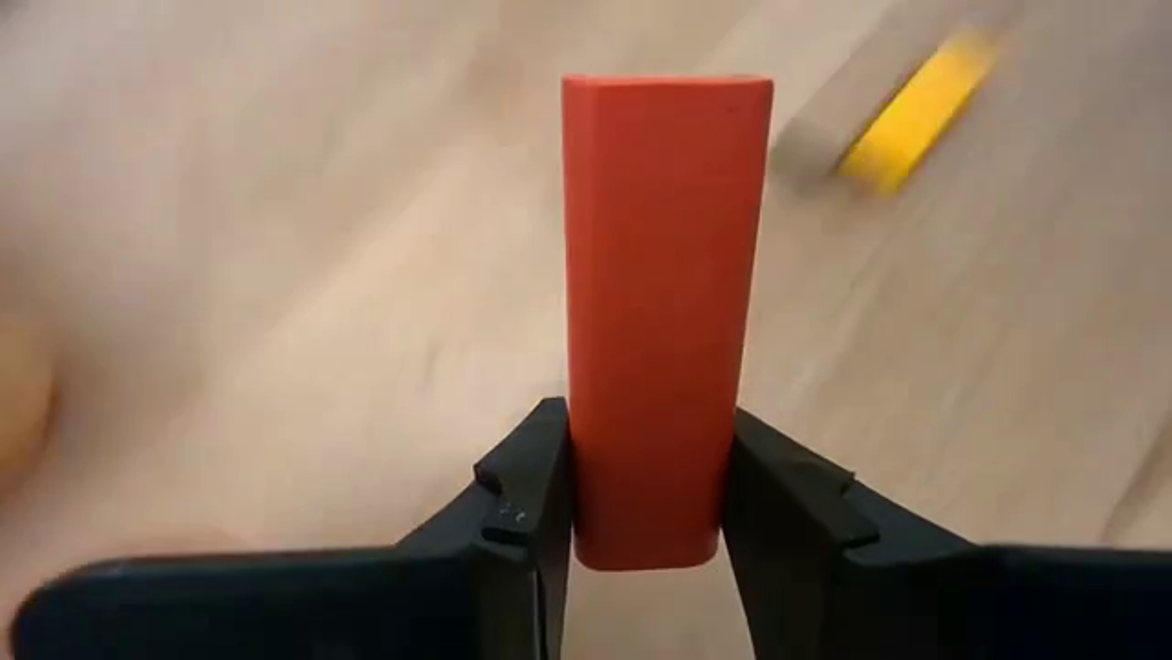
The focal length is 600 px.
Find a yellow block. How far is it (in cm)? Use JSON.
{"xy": [885, 154], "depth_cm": 23.7}
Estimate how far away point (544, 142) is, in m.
0.239
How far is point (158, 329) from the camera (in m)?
0.209
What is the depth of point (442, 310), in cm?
21.8
